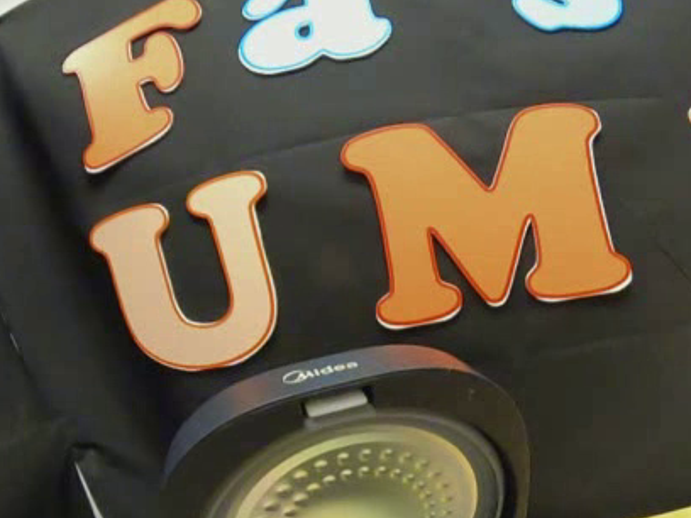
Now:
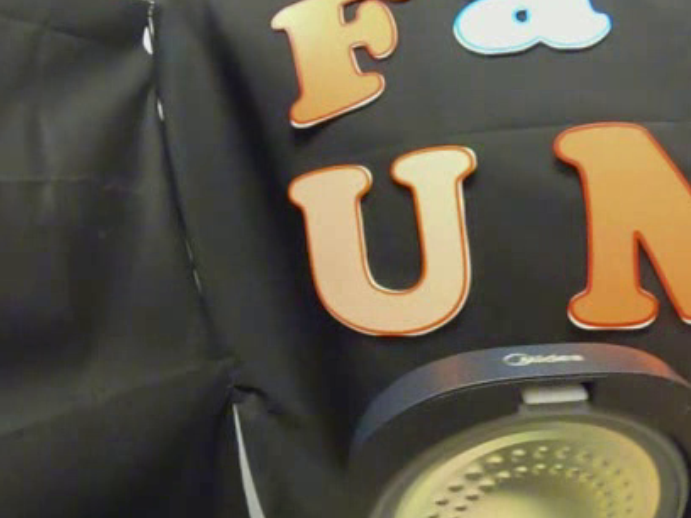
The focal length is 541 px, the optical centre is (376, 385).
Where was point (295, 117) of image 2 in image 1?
[88, 163]
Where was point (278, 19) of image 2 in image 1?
[68, 63]
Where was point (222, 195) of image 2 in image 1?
[28, 252]
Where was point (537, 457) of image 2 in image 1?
[341, 465]
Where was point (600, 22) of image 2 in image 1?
[381, 27]
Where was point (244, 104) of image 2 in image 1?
[39, 155]
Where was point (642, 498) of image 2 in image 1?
[459, 484]
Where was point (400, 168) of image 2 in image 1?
[194, 200]
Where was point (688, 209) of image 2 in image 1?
[477, 197]
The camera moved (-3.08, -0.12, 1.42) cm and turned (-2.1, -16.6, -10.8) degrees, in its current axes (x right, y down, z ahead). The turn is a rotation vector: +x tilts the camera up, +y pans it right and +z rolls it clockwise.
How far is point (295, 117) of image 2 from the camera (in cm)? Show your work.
Same point in image 1: (88, 163)
Lens distortion: too large to triangulate
Estimated depth ≈ 84.2 cm
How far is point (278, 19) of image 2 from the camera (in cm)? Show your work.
Same point in image 1: (68, 63)
Lens distortion: too large to triangulate
Estimated depth ≈ 79.8 cm
